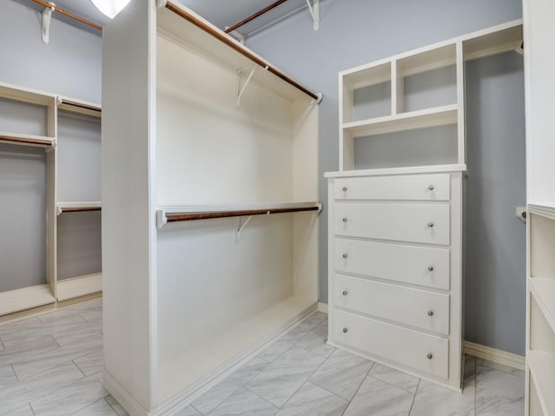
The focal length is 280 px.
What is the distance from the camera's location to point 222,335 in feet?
6.34

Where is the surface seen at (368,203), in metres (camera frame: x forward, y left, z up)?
(1.73, -0.57, 0.02)

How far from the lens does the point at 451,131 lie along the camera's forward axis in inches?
72.7

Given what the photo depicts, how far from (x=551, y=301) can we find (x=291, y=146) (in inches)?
84.7

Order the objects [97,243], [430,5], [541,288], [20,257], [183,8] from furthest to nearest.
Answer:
[97,243]
[20,257]
[430,5]
[183,8]
[541,288]

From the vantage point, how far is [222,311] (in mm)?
1978

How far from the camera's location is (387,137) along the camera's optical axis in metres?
2.09

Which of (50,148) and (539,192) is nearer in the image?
(539,192)

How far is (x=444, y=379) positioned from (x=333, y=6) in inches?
110

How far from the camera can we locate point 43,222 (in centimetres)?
260

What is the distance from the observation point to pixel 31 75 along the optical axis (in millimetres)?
2491

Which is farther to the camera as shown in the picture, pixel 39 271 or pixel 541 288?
pixel 39 271

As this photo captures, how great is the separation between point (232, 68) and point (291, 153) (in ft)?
3.03

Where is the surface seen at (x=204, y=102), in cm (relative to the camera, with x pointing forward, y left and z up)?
(191, 50, 72)

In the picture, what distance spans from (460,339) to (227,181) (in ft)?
5.70

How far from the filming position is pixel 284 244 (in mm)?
2561

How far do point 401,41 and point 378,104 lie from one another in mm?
440

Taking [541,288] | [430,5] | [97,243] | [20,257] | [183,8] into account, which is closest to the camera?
[541,288]

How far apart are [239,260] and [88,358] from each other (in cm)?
113

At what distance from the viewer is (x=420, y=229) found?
154 centimetres

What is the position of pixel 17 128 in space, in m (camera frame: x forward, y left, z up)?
(2.41, 2.24, 0.69)

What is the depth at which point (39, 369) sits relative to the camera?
164 centimetres

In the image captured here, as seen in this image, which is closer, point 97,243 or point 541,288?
point 541,288
